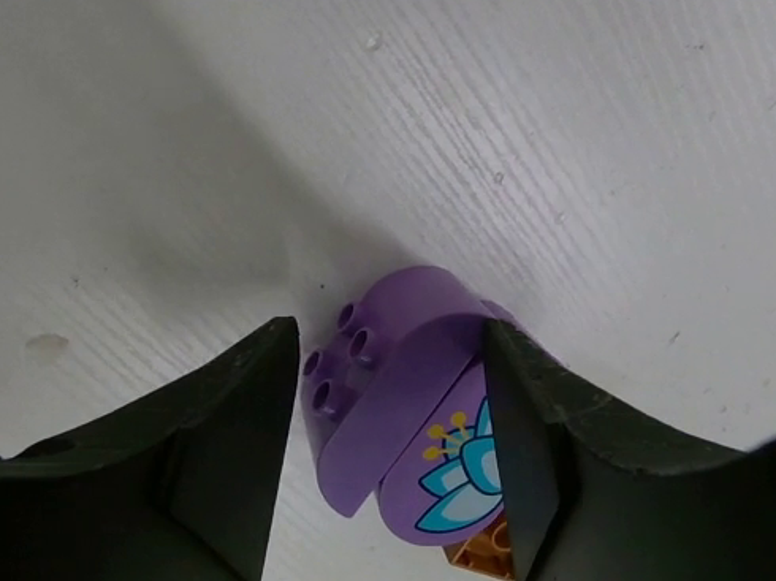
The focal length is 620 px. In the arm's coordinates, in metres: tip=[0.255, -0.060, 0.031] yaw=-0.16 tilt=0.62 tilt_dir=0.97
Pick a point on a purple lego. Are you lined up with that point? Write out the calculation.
Purple lego: pixel (390, 421)
Where the gripper would land if lowered vertically: (385, 331)
Gap right in the image ≈ -0.002 m
Gap up in the image ≈ -0.018 m
Image right, in the arm's axes = (cos(yaw), sin(yaw)) = (cos(-0.16), sin(-0.16)) = (0.987, -0.159)
Image up, in the arm's axes = (-sin(yaw), cos(yaw)) = (0.159, 0.987)
Move = gap right × image right + gap up × image up = -0.002 × (0.987, -0.159) + (-0.018) × (0.159, 0.987) = (-0.005, -0.017) m
Target = tip + move = (0.255, -0.060) + (-0.005, -0.017) = (0.250, -0.077) m
Distance to move = √((-0.005)² + (-0.017)²) = 0.018 m
Lined up (within 0.02 m)? 0.018 < 0.02, so yes
